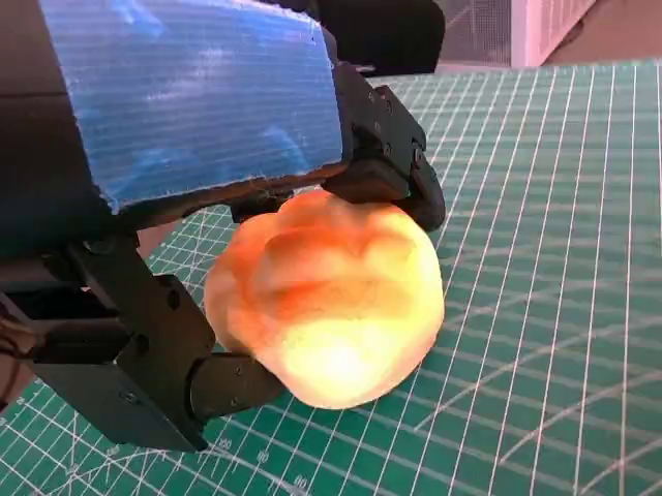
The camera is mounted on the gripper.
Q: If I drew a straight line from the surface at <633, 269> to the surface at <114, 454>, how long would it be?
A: About 0.197 m apart.
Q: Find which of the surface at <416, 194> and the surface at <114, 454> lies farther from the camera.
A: The surface at <114, 454> is farther.
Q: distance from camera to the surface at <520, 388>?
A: Approximately 0.123 m.
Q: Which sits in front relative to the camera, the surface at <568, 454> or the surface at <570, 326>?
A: I'd say the surface at <568, 454>.
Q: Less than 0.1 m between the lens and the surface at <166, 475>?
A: no
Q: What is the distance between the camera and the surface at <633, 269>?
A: Around 0.139 m.
